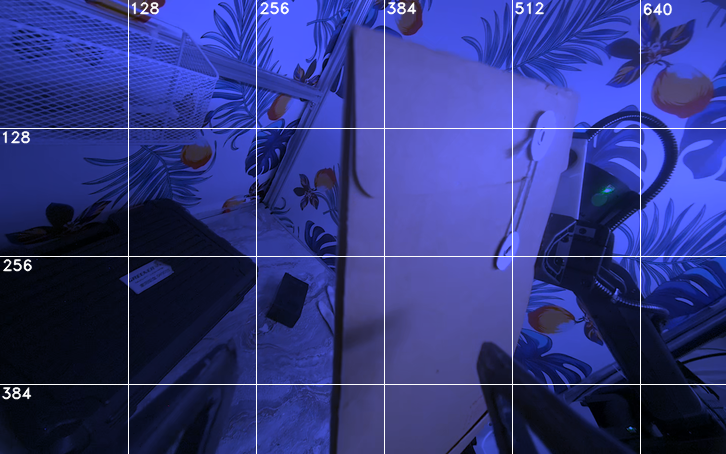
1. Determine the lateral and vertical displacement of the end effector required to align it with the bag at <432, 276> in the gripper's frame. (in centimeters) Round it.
4 cm to the right; 1 cm up
